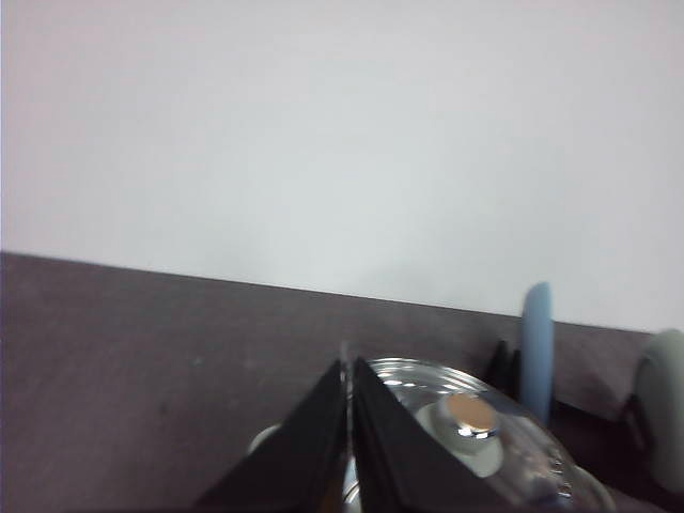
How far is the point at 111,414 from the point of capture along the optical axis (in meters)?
0.519

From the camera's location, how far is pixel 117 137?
2.229 feet

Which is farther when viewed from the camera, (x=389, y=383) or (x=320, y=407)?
(x=389, y=383)

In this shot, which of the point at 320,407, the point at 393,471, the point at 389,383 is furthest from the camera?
the point at 389,383

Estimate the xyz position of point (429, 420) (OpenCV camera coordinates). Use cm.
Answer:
(5.7, 12.9, 38.1)

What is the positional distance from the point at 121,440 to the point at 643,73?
2.897ft

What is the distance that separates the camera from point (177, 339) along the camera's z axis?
2.143 feet

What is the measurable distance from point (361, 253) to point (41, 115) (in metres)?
0.505

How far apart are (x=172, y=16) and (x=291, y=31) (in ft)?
0.497

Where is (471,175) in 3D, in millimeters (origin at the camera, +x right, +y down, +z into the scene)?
(192, -132, 803)

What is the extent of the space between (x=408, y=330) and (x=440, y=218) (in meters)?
0.200

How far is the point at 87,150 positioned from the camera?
2.230ft

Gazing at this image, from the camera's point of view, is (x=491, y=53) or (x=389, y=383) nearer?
(x=389, y=383)

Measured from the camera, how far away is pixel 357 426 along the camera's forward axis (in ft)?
0.341

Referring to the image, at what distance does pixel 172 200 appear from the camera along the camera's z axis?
0.735m

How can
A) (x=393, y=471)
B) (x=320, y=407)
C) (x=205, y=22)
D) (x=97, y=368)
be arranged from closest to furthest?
(x=393, y=471)
(x=320, y=407)
(x=97, y=368)
(x=205, y=22)

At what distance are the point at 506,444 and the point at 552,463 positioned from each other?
4.6 centimetres

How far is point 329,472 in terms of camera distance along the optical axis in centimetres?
8.6

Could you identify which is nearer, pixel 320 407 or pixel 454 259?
pixel 320 407

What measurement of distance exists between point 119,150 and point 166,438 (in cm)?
40.7

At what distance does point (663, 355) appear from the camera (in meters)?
0.591

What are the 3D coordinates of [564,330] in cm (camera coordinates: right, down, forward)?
(41.9, 15.0, 97.7)

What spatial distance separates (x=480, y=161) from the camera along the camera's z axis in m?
0.794
